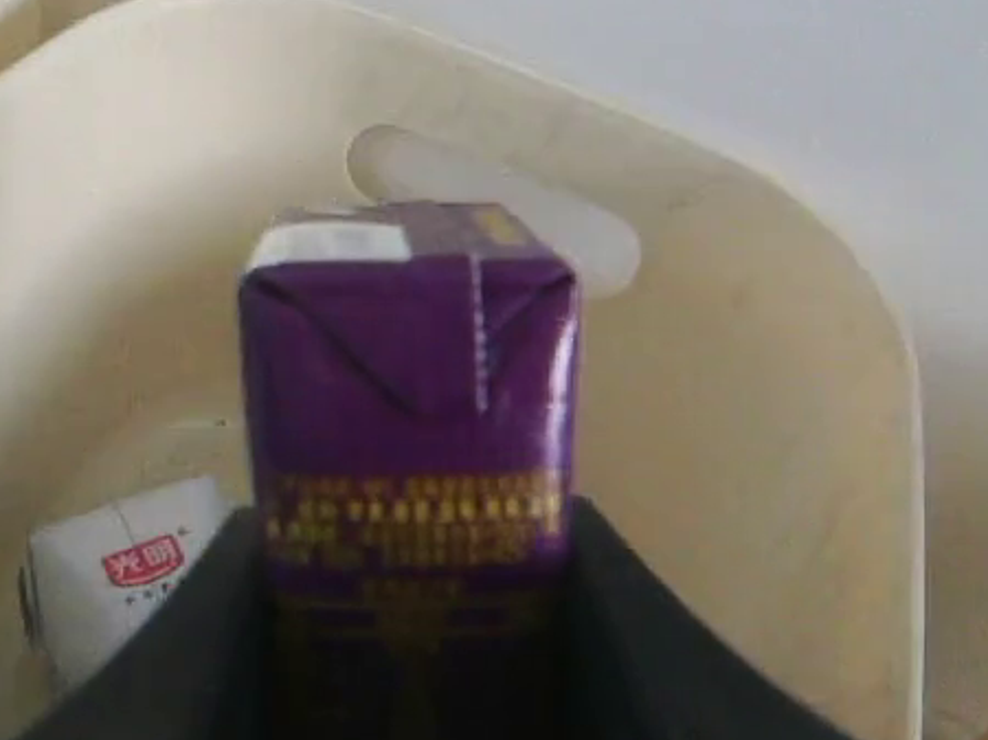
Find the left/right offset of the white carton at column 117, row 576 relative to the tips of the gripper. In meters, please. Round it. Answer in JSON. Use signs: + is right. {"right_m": -0.06}
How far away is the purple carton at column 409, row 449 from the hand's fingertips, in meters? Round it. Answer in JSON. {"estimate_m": 0.04}
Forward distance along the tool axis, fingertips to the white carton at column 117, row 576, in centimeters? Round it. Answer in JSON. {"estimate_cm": 10}
